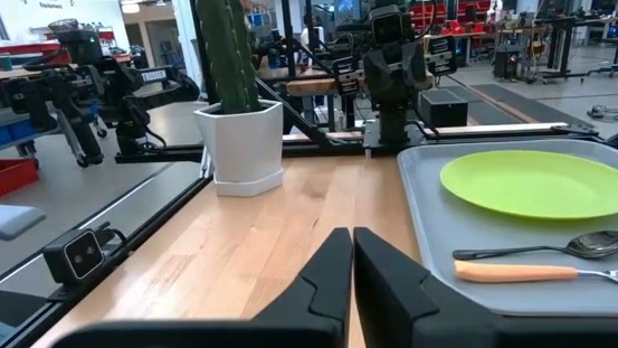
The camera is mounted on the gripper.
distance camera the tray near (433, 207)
492 millimetres

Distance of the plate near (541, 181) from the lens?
530 millimetres

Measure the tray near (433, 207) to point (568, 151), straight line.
317 millimetres

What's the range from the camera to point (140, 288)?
389 millimetres

